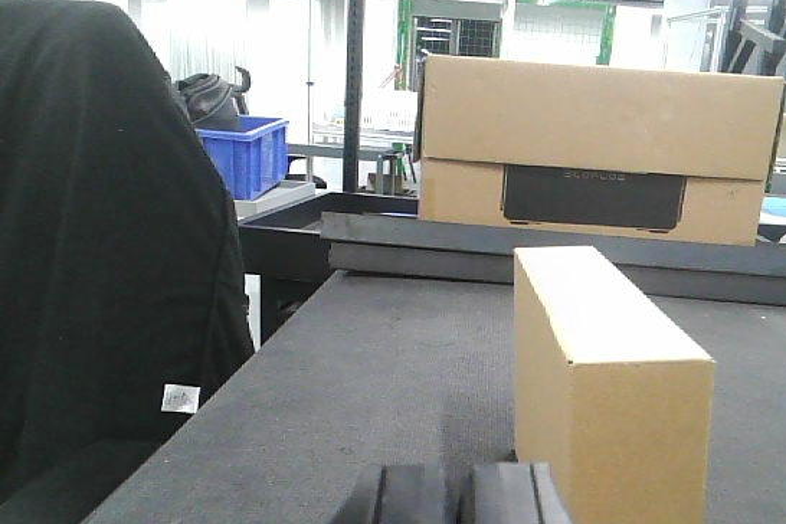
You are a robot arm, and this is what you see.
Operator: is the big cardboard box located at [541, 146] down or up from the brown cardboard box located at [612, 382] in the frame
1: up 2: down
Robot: 1
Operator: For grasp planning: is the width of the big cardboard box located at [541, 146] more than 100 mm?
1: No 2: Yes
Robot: 2
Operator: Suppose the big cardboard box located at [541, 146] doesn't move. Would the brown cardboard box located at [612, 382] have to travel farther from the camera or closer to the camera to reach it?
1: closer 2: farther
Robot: 2
